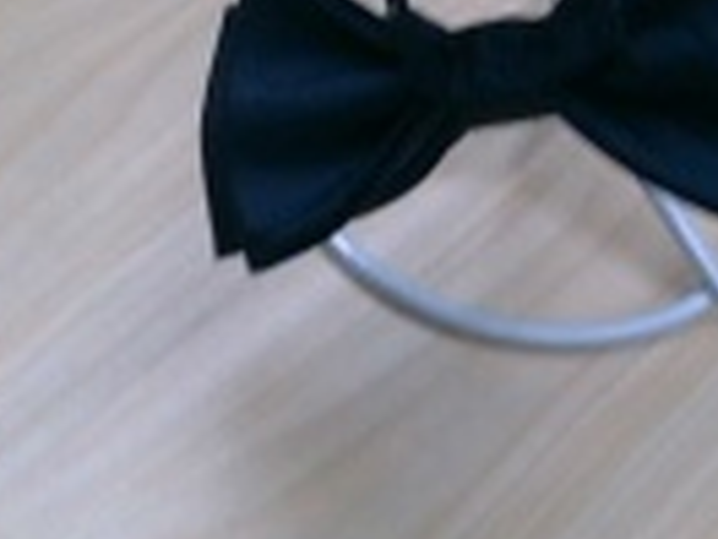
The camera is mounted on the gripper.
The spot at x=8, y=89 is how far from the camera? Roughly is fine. 30 cm
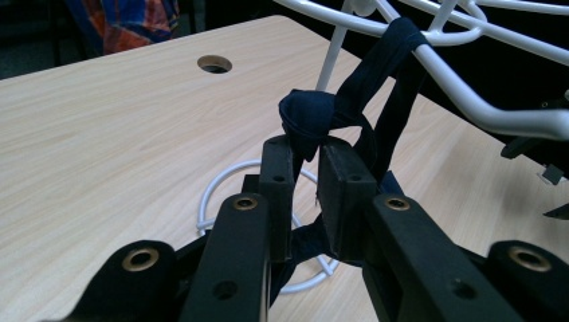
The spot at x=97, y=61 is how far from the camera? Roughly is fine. 37 cm
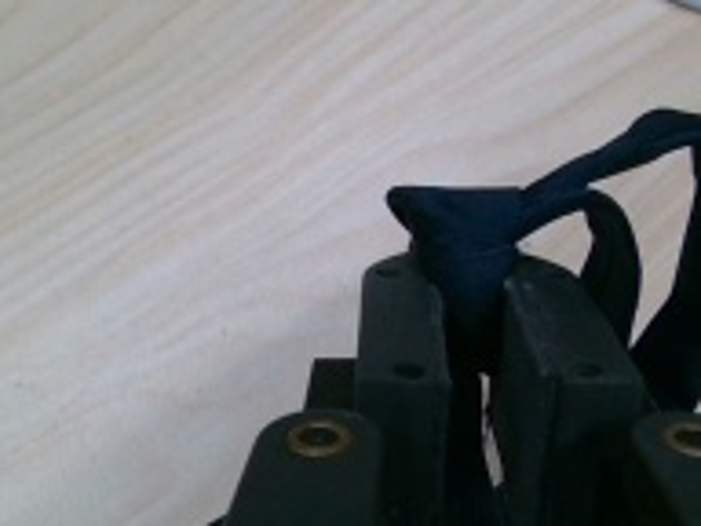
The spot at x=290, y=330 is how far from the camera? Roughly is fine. 20 cm
